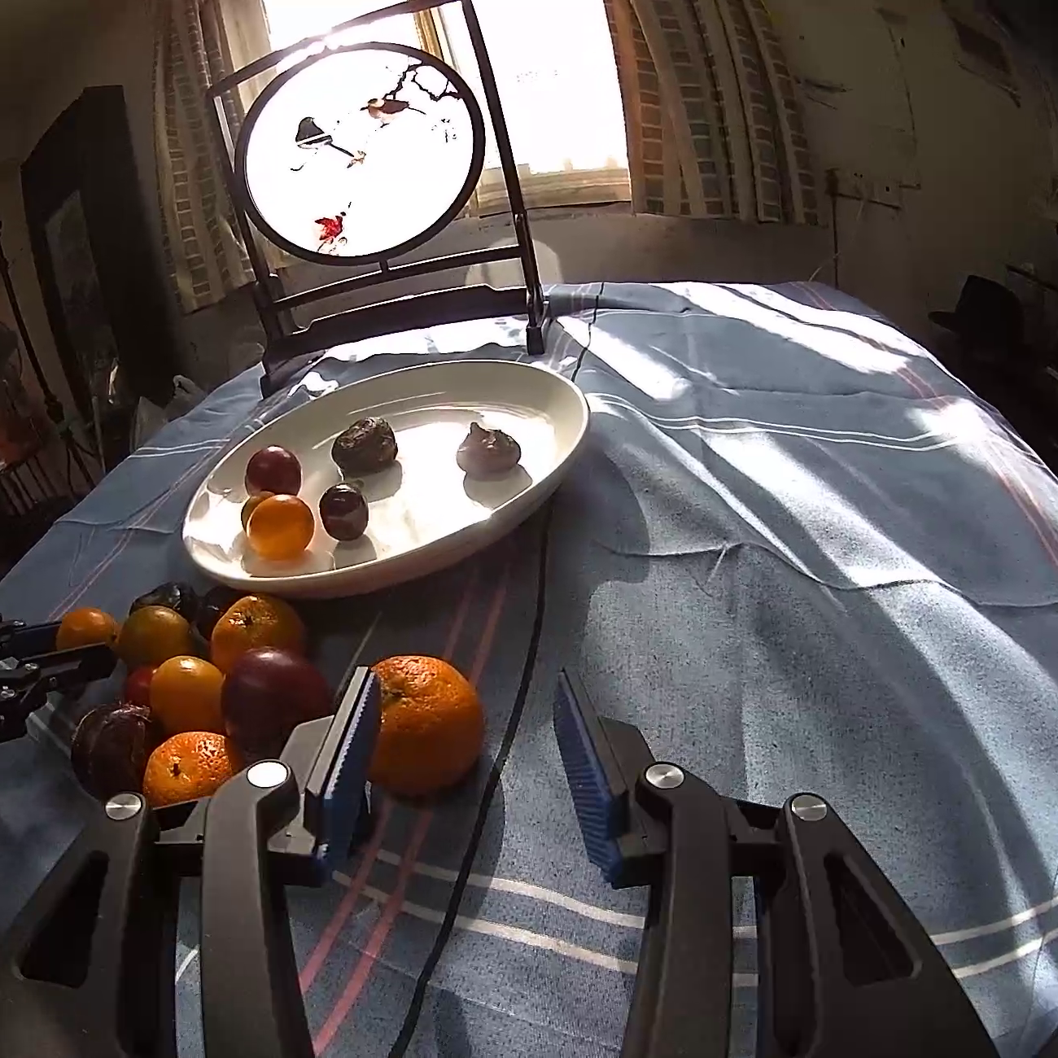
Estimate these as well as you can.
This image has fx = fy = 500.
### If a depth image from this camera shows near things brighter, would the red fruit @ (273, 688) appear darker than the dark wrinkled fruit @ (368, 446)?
no

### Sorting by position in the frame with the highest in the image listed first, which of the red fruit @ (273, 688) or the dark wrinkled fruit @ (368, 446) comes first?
the dark wrinkled fruit

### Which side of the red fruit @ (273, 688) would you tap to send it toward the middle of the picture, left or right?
left

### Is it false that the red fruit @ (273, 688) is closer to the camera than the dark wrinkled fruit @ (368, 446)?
no

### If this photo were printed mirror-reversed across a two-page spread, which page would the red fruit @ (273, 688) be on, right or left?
right

